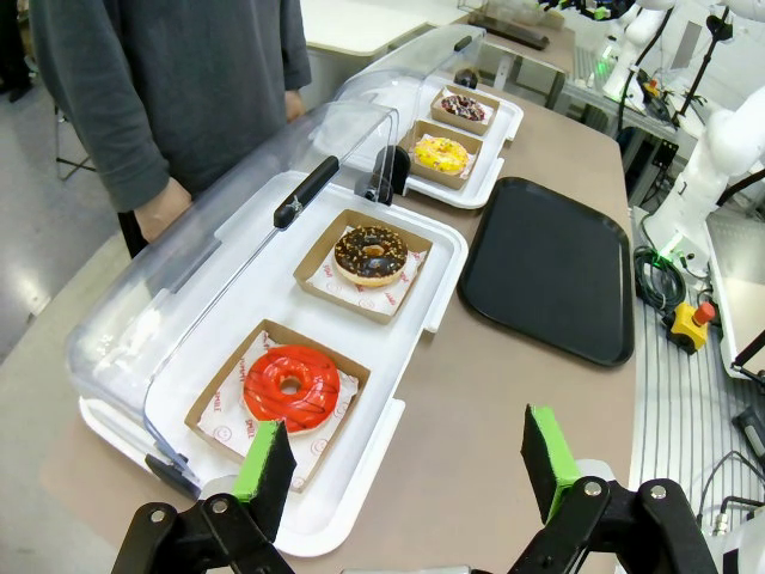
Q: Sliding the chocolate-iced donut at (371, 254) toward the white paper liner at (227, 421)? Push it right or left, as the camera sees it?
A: left
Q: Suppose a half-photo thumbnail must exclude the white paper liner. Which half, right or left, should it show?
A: right
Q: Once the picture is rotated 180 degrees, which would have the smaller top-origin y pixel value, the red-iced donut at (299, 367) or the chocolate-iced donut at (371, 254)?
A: the red-iced donut
